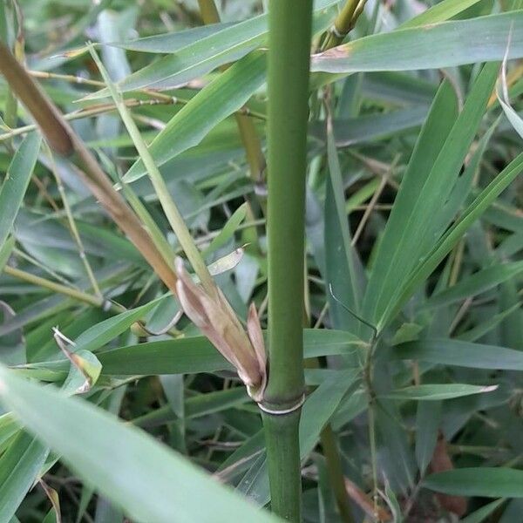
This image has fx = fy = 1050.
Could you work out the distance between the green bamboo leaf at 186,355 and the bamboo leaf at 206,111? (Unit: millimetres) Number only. 81
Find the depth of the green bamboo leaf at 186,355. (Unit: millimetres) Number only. 318
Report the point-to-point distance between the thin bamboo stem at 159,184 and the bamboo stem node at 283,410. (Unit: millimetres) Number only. 68
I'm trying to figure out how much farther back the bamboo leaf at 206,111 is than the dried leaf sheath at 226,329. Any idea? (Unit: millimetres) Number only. 81
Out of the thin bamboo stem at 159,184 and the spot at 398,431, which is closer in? thin bamboo stem at 159,184
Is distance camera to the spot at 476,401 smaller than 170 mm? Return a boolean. false
